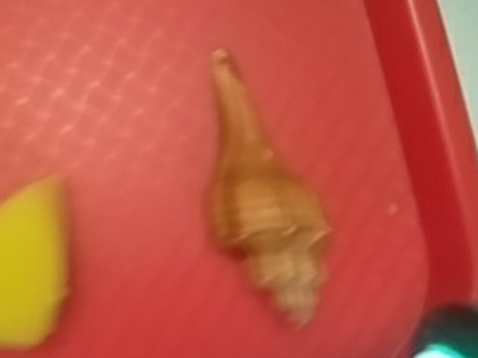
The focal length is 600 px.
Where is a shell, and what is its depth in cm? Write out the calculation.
Pixel: (268, 218)
Opposite edges: (210, 218), (288, 170)
Size in pixels = √((288 - 210)² + (218 - 170)²) = 92 px
Real size ≈ 3.1 cm
Depth = focal length · real size / size in pixels = 600 · 3.1 / 92 = 20.2 cm
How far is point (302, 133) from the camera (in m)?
0.213
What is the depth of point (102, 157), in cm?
20.5
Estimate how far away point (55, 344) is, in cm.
19.8
